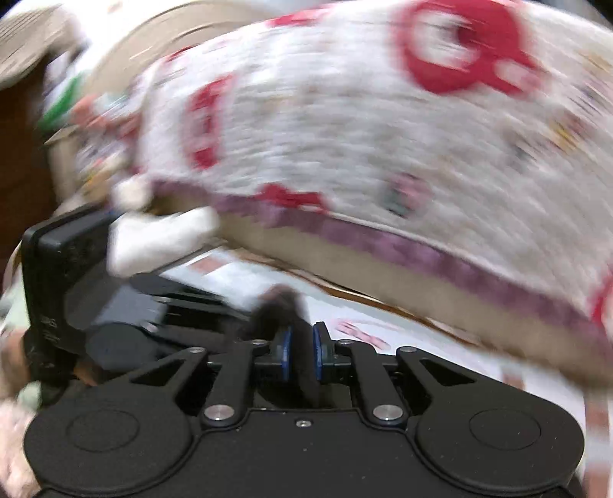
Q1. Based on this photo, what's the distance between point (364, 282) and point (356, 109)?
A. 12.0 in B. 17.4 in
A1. A.

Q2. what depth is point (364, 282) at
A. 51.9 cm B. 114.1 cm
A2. A.

